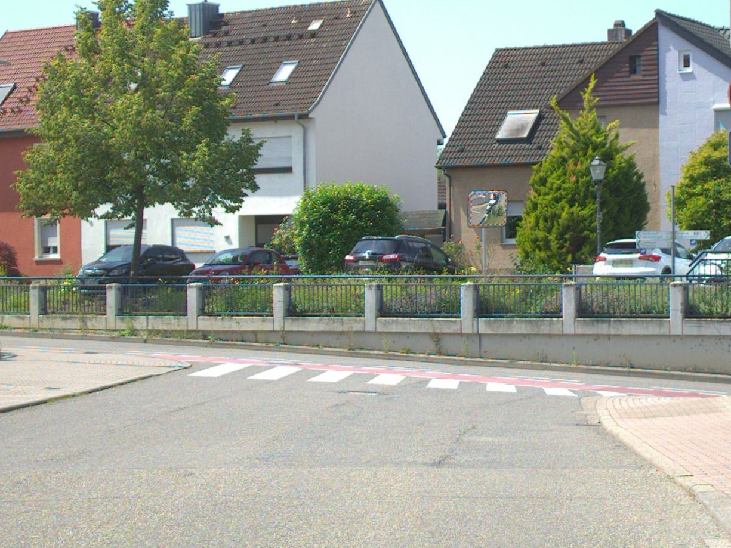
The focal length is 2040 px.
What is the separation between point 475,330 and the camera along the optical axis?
48.2 metres

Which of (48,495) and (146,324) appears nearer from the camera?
(48,495)

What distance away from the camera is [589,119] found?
64360 mm

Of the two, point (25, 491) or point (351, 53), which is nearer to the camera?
point (25, 491)

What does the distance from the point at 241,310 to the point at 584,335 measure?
9554 millimetres

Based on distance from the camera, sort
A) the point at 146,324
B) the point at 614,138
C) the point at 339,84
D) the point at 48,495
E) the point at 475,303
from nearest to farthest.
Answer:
the point at 48,495 → the point at 475,303 → the point at 146,324 → the point at 614,138 → the point at 339,84

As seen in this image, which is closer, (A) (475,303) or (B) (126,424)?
(B) (126,424)

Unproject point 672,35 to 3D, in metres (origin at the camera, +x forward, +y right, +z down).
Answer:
(67.35, 10.13, -7.84)

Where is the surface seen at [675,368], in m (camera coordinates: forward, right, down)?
(46.06, 7.03, 2.14)

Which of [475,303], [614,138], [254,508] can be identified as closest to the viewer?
[254,508]

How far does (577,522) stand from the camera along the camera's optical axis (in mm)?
12049

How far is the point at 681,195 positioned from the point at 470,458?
5062 cm

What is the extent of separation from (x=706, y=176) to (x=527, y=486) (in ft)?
155

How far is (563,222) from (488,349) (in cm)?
1628

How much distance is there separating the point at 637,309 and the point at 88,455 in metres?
30.2

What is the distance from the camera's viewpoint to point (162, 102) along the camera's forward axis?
53878mm

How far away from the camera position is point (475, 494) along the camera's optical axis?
13.7m

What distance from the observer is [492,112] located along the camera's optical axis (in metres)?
73.0

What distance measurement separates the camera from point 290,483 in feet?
47.5

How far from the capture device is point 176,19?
5635 centimetres

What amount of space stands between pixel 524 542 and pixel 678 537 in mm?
874

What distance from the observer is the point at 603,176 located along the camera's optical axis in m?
63.3

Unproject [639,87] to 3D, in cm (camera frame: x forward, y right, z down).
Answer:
(6796, 915, -619)
